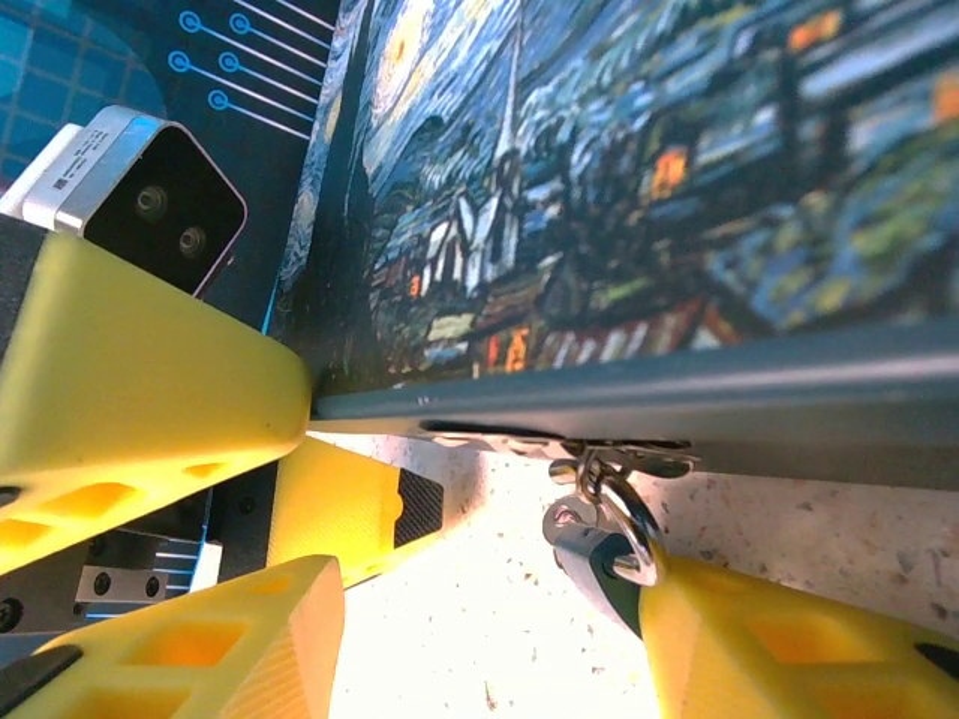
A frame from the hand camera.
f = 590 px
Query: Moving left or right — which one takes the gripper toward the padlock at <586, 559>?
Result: right
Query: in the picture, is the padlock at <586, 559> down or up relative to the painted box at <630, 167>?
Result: down
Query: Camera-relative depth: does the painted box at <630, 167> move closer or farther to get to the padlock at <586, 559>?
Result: farther
